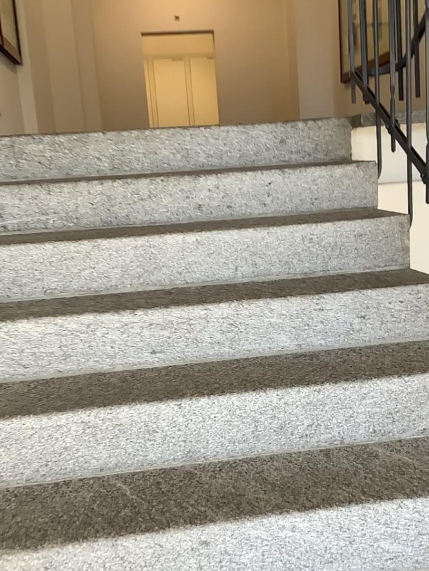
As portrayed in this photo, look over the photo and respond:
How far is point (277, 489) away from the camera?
152 centimetres

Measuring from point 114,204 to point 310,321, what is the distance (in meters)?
0.82

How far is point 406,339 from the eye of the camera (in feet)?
6.45

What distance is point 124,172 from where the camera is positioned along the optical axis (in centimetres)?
264

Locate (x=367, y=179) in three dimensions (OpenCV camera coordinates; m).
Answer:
(0.51, -0.35, 2.52)

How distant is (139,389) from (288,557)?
1.74ft

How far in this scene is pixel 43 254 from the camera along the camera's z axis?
2202 millimetres

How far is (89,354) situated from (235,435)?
1.52 ft

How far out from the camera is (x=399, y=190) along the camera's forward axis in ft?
8.60

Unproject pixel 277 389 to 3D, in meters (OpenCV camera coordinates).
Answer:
(0.14, 0.23, 1.69)

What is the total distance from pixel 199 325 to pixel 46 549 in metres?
0.74

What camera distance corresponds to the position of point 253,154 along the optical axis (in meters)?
2.70

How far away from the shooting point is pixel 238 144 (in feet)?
8.97

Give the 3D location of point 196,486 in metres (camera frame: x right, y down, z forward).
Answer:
(-0.04, 0.42, 1.56)

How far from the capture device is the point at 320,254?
2.25m

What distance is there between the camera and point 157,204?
2.46 meters
